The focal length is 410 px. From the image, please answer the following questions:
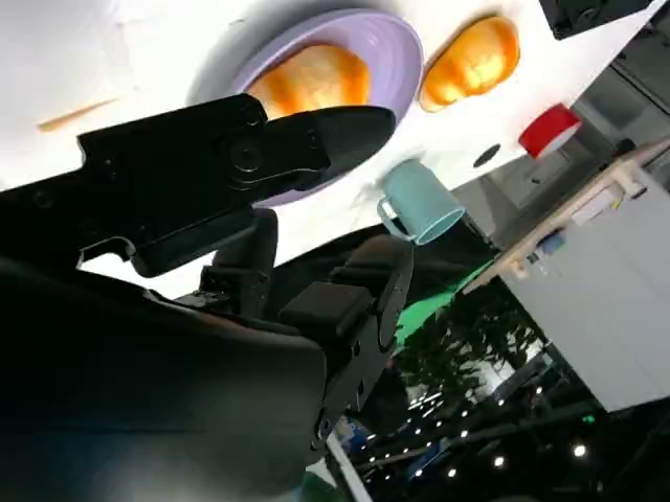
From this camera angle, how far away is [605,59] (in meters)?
0.636

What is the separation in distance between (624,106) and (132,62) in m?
2.057

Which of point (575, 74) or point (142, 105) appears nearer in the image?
point (142, 105)

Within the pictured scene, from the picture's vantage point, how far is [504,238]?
207.1 centimetres

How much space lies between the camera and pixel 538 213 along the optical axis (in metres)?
1.977

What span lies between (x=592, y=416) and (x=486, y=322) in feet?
4.327

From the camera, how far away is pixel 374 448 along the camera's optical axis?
538.3cm

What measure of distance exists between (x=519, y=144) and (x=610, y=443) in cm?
417.5

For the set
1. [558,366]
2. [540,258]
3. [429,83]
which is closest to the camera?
[429,83]

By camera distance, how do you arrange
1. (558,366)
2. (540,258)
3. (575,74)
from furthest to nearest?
(558,366), (540,258), (575,74)

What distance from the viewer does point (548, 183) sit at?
6.387 ft

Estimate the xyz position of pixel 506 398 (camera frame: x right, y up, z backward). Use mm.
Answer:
(1878, -1594, -4496)

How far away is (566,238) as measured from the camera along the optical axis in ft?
7.148

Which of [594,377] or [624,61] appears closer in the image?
[624,61]

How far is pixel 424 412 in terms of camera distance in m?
4.944

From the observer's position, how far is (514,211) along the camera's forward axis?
2.040m

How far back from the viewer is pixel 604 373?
2.463m

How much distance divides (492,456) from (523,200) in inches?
149.37

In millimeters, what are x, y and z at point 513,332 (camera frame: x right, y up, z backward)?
(1800, -785, -4141)

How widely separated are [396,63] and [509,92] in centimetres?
27.8

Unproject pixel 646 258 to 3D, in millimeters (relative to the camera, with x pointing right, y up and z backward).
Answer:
(1465, -19, -1915)

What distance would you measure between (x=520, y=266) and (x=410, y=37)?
7.568ft

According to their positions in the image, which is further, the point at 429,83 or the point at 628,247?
the point at 628,247
